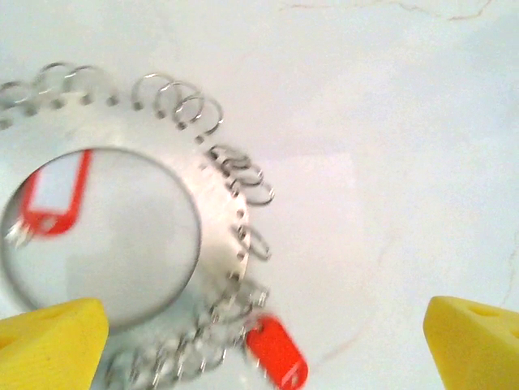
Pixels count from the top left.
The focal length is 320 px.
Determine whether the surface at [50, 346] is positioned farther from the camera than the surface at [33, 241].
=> no
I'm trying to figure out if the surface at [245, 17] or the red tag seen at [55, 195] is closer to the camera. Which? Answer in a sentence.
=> The nearer one is the red tag seen at [55, 195].
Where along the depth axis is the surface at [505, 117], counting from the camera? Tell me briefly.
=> Close to 10.1 in.
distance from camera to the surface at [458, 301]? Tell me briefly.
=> 3.2 in or so.
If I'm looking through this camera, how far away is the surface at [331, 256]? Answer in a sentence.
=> The depth is 7.6 in.
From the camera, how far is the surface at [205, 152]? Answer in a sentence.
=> I'd say 6.7 in.
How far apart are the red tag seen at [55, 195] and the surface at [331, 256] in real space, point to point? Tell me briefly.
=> About 5.9 in, straight-line.
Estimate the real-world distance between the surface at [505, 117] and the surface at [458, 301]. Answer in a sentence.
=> It's about 9.7 in.
